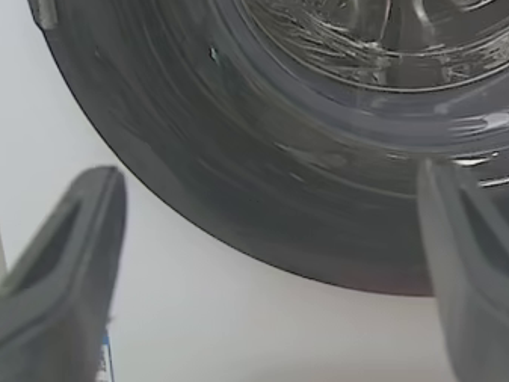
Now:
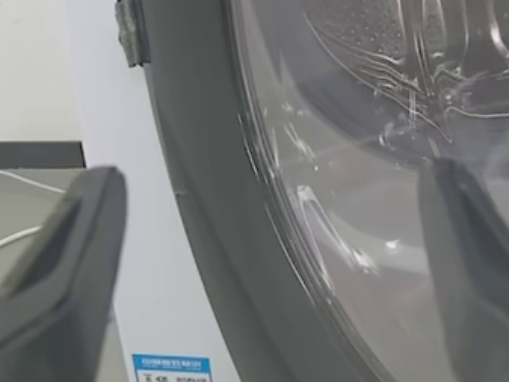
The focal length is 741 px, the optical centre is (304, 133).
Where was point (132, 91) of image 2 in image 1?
[38, 52]
